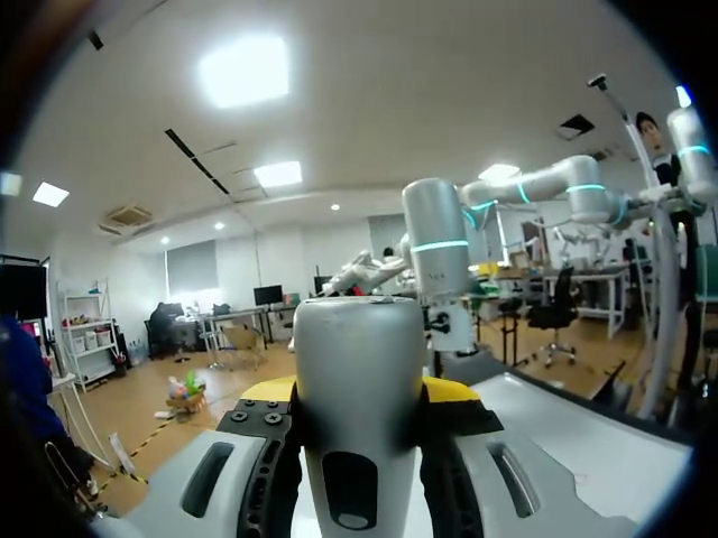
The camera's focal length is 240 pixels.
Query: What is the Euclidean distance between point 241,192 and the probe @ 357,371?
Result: 377 centimetres
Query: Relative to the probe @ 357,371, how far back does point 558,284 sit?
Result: 158 centimetres
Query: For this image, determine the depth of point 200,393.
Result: 178 centimetres
